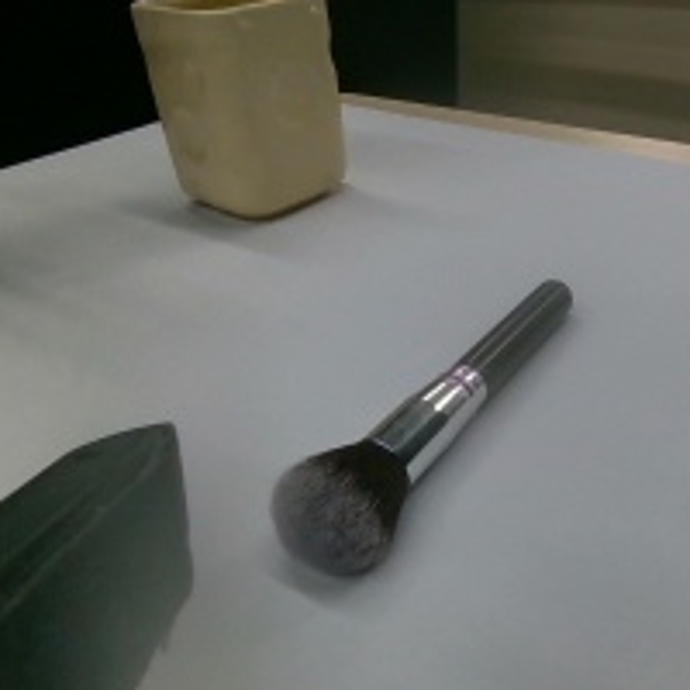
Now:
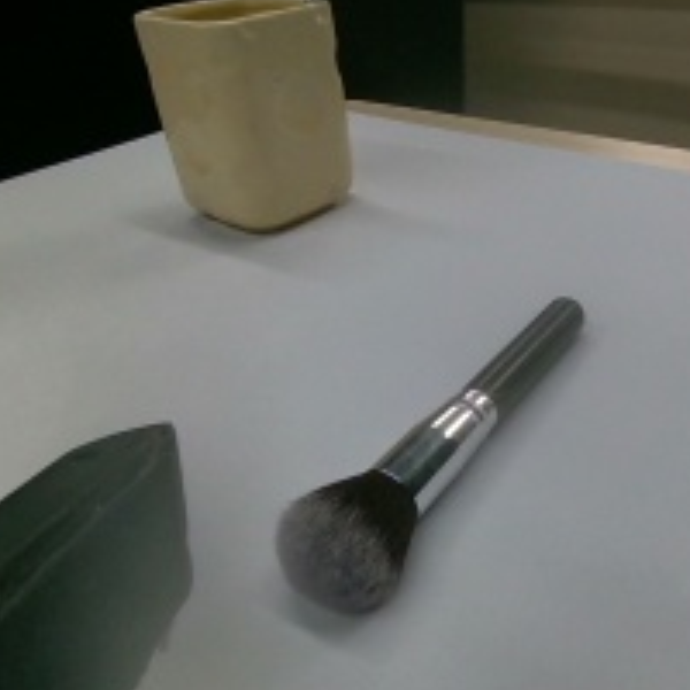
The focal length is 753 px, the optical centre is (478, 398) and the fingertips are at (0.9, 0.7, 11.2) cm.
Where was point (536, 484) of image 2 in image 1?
[524, 457]
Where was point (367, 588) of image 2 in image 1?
[359, 550]
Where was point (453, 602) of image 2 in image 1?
[443, 565]
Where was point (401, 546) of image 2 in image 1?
[393, 512]
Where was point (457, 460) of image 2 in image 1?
[447, 433]
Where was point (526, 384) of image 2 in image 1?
[515, 362]
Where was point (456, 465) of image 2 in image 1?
[447, 437]
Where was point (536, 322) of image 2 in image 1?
[525, 303]
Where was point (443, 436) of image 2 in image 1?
[433, 409]
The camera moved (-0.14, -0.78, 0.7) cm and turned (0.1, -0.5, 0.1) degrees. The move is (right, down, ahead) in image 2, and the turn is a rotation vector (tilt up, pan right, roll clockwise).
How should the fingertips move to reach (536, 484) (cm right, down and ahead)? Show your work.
Match in image 1: (524, 457)
Lens distortion: small
Corrected for the turn = (524, 457) rotated by (-0.1, 0.5, -0.1) degrees = (531, 458)
Disparity in y = 458 - 484 = -26 px
Pixels from centre = 458 - 398 = 60 px
Depth = (focal length · move down - pixels from centre · move ahead) / disparity = (753 · (-0.78) - 60 · 0.7) / (-26) = (-587.34 - 42) / (-26) = -629.34 / (-26) = 24.2 cm
Right of the camera = (x - centre x) · depth / focal length = (536 - 478) · 24.2 / 753 = 1.9 cm
Down from the camera = (y - centre y) · depth / focal length = (484 - 398) · 24.2 / 753 = 2.8 cm
Offset = (right, down, depth) - fingertips = (1.9, 2.8, 24.2) - (0.9, 0.7, 11.2) = (1.0, 2.1, 13.0) cm
Between the fingers? no
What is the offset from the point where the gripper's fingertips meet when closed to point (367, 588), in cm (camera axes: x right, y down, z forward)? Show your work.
Match in image 1: (359, 550)
Lens distortion: small
Corrected for the turn = (359, 550) rotated by (-0.1, 0.5, -0.1) degrees = (366, 551)
Disparity in y = 551 - 588 = -37 px
Pixels from centre = 551 - 398 = 153 px
Depth = (focal length · move down - pixels from centre · move ahead) / disparity = (753 · (-0.78) - 153 · 0.7) / (-37) = (-587.34 - 107.1) / (-37) = -694.44 / (-37) = 18.8 cm
Right of the camera = (x - centre x) · depth / focal length = (367 - 478) · 18.8 / 753 = -2.8 cm
Down from the camera = (y - centre y) · depth / focal length = (588 - 398) · 18.8 / 753 = 4.7 cm
Offset = (right, down, depth) - fingertips = (-2.8, 4.7, 18.8) - (0.9, 0.7, 11.2) = (-3.7, 4.0, 7.6) cm
Between the fingers? no
